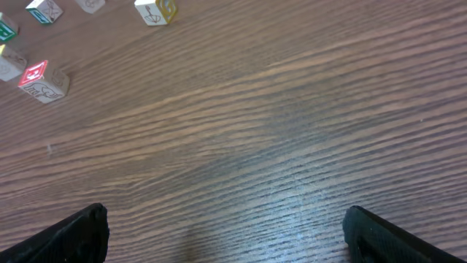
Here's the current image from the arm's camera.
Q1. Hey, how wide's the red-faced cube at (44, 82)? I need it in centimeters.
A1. Approximately 4.7 cm

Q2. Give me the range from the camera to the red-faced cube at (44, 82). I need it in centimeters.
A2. Approximately 24.4 cm

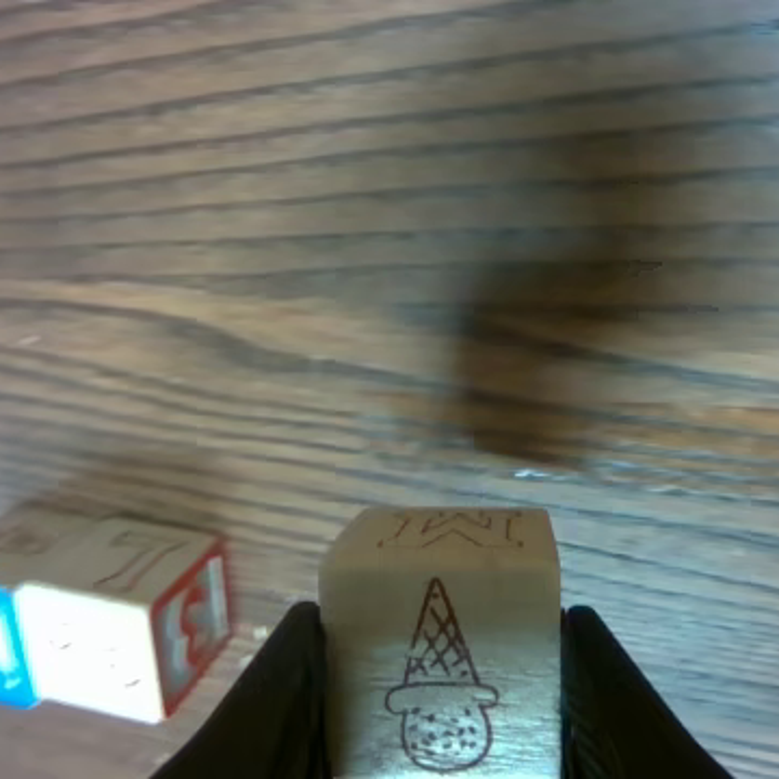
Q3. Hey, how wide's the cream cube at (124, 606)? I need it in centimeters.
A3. Approximately 4.6 cm

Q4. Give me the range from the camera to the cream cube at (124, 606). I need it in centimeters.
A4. Approximately 13.9 cm

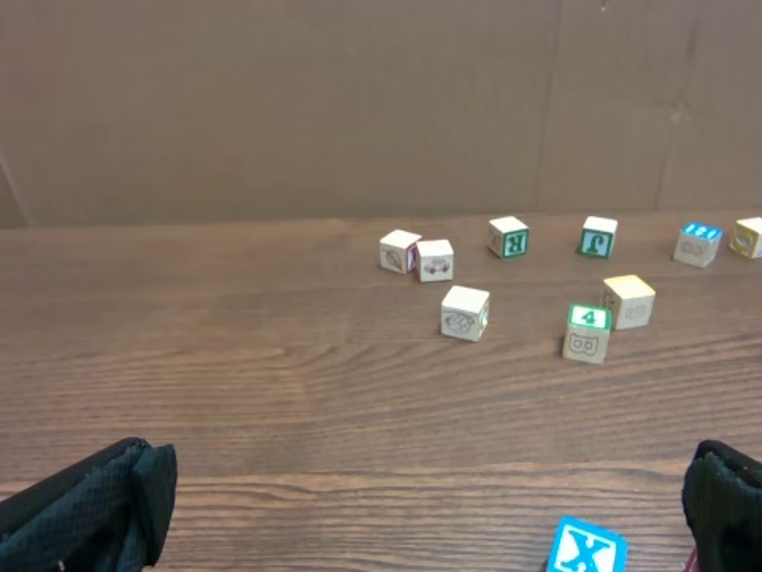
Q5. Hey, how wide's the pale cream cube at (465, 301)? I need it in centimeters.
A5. Approximately 3.5 cm

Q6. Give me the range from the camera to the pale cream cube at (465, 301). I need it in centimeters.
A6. Approximately 39.6 cm

